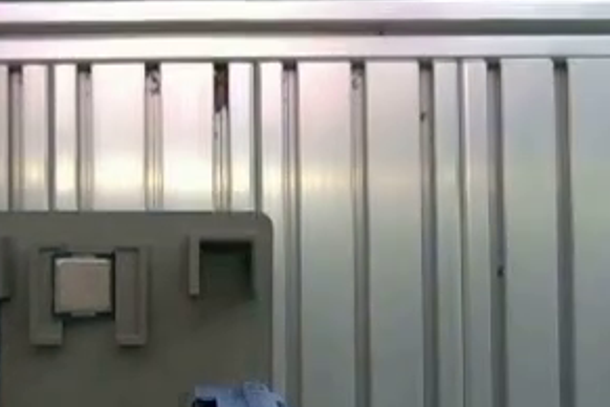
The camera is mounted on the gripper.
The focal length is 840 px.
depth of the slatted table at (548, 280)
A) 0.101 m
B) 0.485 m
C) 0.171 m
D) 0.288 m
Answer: B)
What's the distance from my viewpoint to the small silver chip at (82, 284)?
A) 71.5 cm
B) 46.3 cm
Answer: B)
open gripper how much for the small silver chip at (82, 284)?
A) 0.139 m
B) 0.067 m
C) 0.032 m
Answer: C)
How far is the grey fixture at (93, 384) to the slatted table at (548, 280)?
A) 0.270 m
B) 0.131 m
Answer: A)
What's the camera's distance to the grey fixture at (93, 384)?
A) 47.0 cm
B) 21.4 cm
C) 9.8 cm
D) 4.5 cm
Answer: A)
